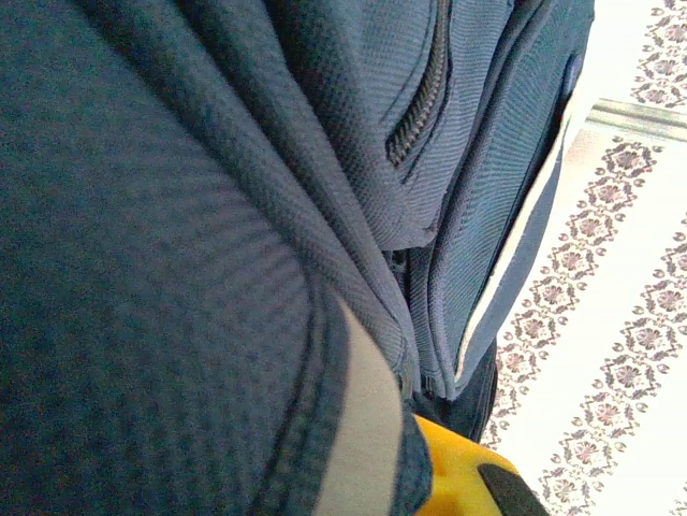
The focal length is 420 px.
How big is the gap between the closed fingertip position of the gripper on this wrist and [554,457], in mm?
626

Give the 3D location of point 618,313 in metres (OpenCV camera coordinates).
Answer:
(0.406, 0.074, 0.601)

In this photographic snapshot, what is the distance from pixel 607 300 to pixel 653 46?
340 millimetres

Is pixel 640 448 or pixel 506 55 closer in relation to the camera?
pixel 506 55

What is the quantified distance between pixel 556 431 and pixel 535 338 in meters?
0.133

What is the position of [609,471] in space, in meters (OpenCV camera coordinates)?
(0.362, 0.278, 0.554)

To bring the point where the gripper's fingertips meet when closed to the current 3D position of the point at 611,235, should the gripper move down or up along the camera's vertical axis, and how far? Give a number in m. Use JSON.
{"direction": "up", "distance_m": 0.073}

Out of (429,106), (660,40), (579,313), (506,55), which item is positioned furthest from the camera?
(579,313)

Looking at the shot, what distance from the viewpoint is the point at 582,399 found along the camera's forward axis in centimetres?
59.1

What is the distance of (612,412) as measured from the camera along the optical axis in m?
0.571

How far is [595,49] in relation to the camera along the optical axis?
0.511 meters

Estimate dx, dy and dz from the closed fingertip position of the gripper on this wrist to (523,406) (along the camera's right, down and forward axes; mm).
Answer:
(276, 181, 527)

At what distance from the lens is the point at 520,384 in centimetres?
63.1

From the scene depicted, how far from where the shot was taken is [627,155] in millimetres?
655

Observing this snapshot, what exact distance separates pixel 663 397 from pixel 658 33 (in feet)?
1.510

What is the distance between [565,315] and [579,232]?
13.3 centimetres

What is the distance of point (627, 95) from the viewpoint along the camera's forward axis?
628 millimetres

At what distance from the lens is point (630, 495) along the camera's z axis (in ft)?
1.762

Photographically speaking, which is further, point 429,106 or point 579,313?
point 579,313

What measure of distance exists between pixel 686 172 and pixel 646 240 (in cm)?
11.7

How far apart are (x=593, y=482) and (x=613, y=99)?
0.560 metres

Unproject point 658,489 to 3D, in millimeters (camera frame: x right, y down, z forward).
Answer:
(406, 287, 527)

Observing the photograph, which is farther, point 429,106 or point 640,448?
point 640,448

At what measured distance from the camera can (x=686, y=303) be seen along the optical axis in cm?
57.0

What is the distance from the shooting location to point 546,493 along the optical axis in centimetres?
57.7

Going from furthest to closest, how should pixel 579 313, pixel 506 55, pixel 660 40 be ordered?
pixel 579 313 → pixel 660 40 → pixel 506 55
